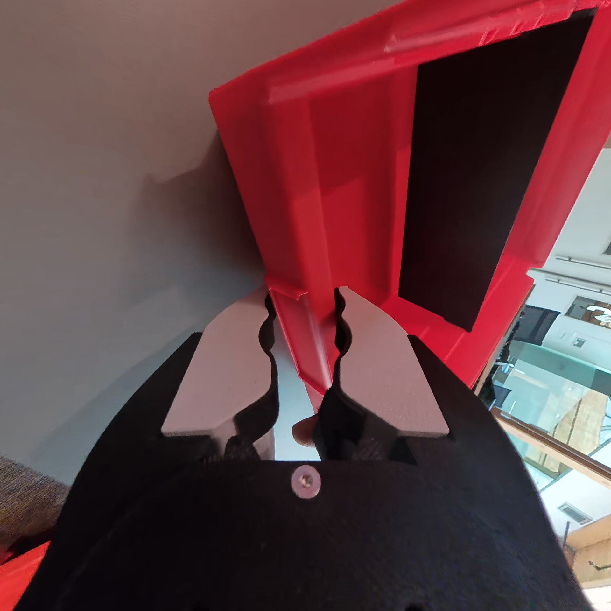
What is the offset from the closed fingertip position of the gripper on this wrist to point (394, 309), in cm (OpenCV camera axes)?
(8.5, 1.2, 9.9)

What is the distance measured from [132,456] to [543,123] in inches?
8.36

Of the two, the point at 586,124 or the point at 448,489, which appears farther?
the point at 586,124

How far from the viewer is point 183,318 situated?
0.395 ft

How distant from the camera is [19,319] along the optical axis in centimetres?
8.1

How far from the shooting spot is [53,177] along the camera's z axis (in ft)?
0.247

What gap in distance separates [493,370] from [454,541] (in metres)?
2.829

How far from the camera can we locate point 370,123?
5.81 inches

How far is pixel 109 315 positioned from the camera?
3.89 inches

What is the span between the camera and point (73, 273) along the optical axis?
0.086 m

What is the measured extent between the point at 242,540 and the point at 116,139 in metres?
0.111

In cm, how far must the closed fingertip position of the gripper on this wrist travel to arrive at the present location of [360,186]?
8.0

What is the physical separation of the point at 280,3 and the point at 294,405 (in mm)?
237

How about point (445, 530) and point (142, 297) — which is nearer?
point (445, 530)

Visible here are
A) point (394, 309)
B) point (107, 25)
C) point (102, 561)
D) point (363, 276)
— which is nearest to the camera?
point (102, 561)

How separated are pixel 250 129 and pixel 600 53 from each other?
0.292m

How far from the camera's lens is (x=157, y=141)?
0.089m

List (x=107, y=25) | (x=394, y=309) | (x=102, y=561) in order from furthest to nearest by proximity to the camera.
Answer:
(x=394, y=309), (x=107, y=25), (x=102, y=561)

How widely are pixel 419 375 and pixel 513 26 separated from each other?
0.380 ft

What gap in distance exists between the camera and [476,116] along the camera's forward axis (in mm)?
145

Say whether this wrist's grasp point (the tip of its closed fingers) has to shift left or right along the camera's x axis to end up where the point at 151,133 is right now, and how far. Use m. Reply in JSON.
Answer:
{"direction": "left", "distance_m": 0.052}

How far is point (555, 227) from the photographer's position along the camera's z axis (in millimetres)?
264

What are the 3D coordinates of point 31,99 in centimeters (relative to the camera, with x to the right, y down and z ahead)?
(-7.2, -5.4, 6.7)

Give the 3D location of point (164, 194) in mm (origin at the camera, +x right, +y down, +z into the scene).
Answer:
(-53, -42, 97)

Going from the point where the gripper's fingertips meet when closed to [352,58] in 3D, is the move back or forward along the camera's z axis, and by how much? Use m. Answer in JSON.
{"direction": "back", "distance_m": 0.086}

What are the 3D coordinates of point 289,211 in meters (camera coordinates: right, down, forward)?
(-0.005, -0.029, 0.079)
